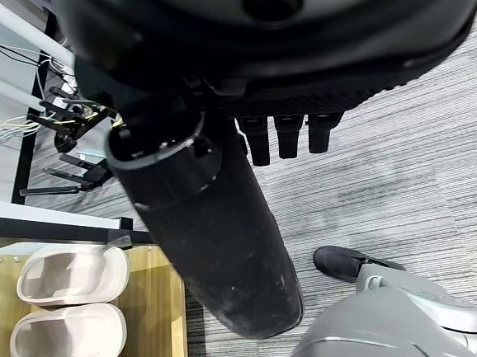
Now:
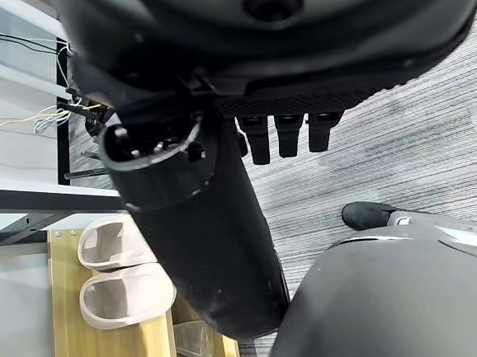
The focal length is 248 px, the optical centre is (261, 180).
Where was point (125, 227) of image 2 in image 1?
[77, 259]
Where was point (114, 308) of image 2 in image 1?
[50, 354]
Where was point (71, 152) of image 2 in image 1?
[33, 165]
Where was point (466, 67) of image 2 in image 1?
[432, 129]
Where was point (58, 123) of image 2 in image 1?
[24, 134]
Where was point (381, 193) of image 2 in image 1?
[352, 239]
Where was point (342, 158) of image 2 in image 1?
[317, 201]
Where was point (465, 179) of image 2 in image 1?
[430, 233]
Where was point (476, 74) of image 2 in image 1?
[441, 136]
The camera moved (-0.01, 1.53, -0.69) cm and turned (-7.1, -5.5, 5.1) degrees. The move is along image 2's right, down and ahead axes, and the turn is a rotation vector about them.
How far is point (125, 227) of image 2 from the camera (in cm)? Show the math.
Same point in image 1: (77, 259)
Lens distortion: small
Corrected for the turn = (77, 259) rotated by (7.1, 5.5, -5.1) degrees = (122, 236)
Shift in y = 236 - 227 = 9 px, too small to triangulate
Depth by eye ≈ 47.6 cm
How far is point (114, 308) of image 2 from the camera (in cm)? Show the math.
Same point in image 1: (50, 354)
Lens distortion: small
Corrected for the turn = (50, 354) rotated by (7.1, 5.5, -5.1) degrees = (114, 316)
Shift in y = 316 - 308 = 8 px, too small to triangulate
Depth by eye ≈ 46.1 cm
